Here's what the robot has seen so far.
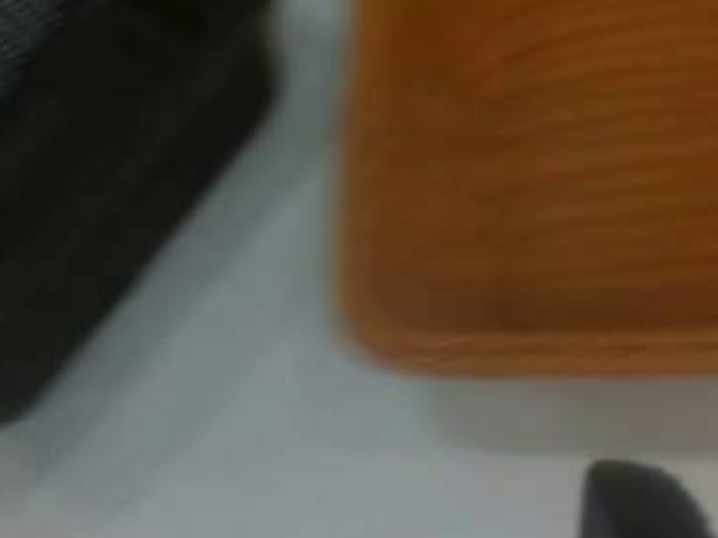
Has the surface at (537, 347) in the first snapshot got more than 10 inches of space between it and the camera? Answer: yes
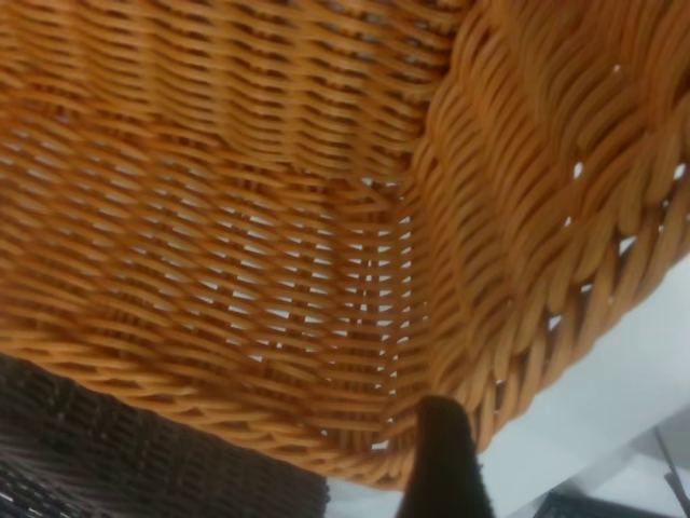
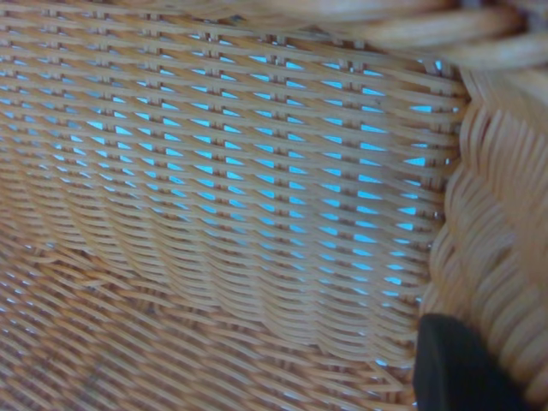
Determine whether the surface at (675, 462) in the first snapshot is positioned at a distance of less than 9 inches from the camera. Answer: no
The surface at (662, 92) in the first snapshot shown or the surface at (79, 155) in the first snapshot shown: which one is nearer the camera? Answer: surface at (662, 92) in the first snapshot shown
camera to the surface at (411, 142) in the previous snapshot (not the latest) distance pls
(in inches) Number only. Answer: 9.1
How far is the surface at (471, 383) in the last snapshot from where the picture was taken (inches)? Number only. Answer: 3.6
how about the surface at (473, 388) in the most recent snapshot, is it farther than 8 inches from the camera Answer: no
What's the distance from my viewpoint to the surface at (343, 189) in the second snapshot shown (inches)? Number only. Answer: 9.7
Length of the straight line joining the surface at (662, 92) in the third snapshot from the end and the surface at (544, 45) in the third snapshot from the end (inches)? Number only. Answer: 2.5
